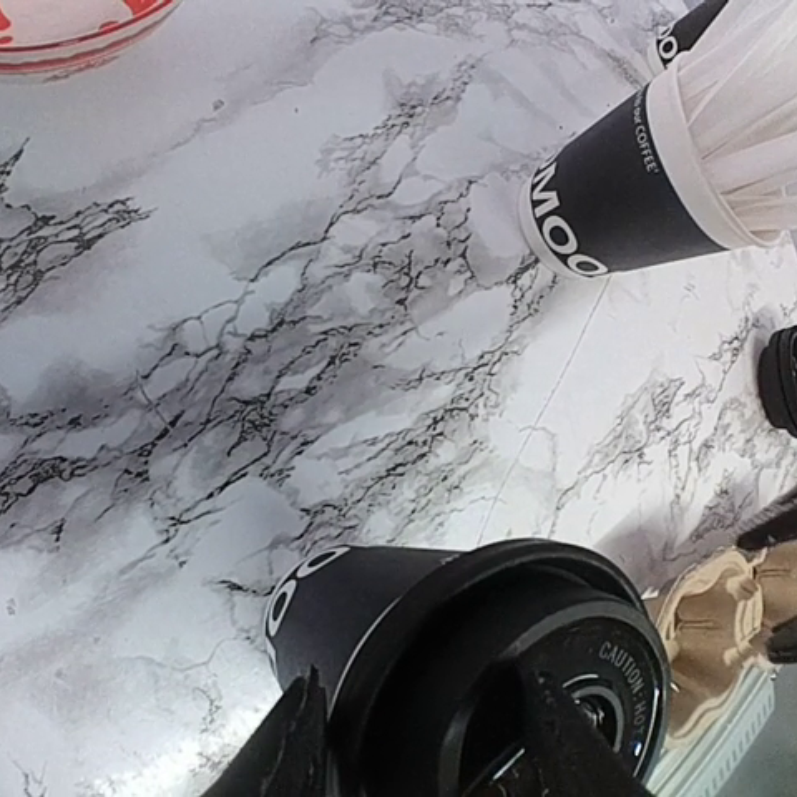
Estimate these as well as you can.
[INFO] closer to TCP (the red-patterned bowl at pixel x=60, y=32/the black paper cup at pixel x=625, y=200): The black paper cup
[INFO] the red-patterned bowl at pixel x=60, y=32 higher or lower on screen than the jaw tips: Higher
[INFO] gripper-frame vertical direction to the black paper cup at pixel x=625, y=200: Up
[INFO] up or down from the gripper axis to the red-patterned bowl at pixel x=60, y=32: Up
